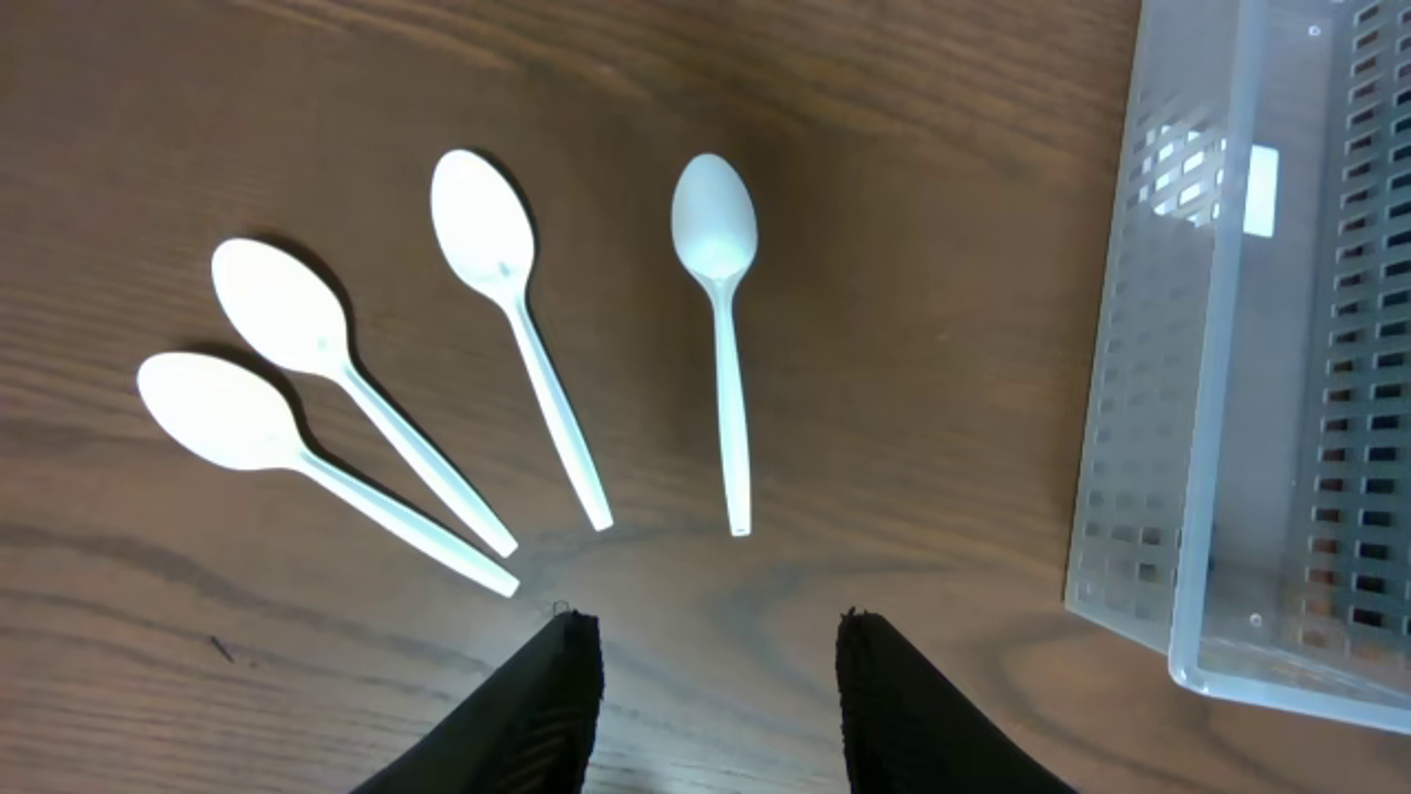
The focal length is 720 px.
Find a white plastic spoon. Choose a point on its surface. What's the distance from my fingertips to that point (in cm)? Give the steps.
Where the fingertips would meet: at (704, 651), depth: about 9.5 cm
White plastic spoon: at (281, 305), depth: about 29.3 cm
Ahead = object depth - fingertip depth = 29.3 - 9.5 = 19.8 cm
Right of the fingertips: about -17.7 cm
Down from the fingertips: about -7.2 cm
Total distance = sqrt(ahead^2 + right^2 + down^2) = sqrt(19.8^2 + (-17.7)^2 + (-7.2)^2) = 27.5 cm
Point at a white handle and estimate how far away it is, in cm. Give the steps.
Location: (404, 521)
Edge pixels: (300, 458), (514, 589)
Apparent size = sqrt((514 - 300)^2 + (589 - 458)^2) = 251 px
Actual size: about 10.2 cm
Depth = focal length * actual size / apparent size = 720 * 10.2 / 251 = 29.3 cm
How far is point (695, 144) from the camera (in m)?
0.323
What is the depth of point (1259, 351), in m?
0.332
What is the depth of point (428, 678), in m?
0.289
